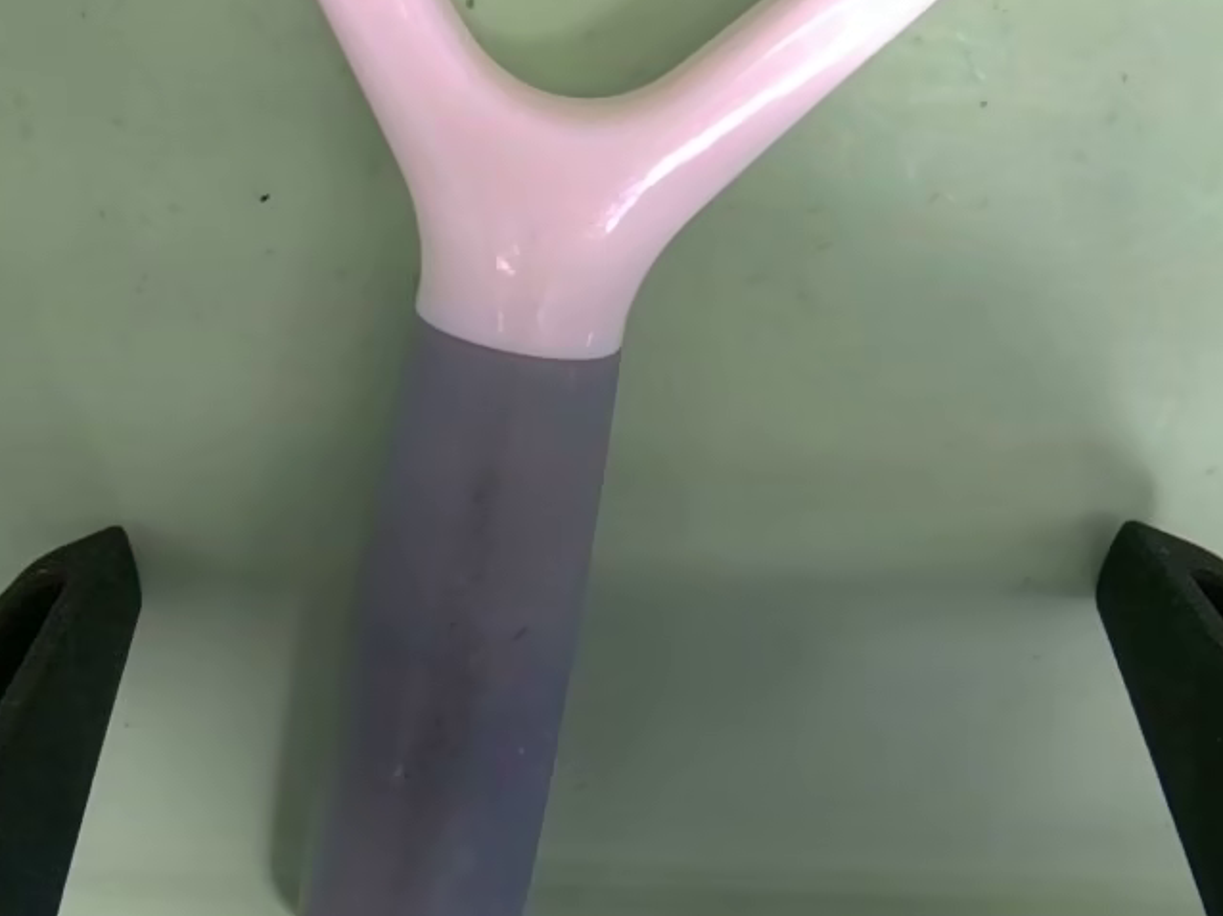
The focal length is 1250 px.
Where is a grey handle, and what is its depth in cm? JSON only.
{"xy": [474, 572], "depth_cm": 10.6}
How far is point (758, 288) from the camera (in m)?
0.11
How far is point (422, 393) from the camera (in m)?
0.10
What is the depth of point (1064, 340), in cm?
11.0
